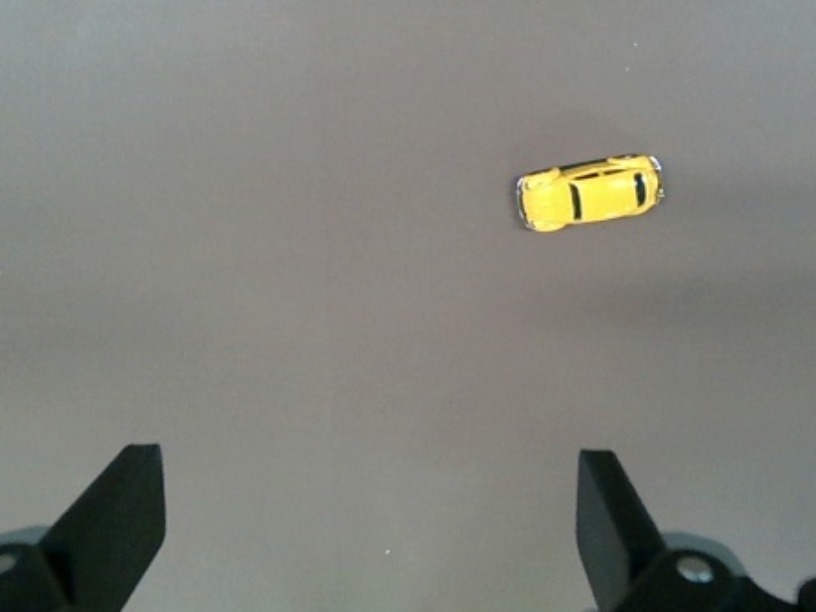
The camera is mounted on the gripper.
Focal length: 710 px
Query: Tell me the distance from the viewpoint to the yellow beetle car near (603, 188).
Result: 53.2cm.
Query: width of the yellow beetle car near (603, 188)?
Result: 4.5cm.
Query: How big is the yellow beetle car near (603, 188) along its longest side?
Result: 11.2cm.
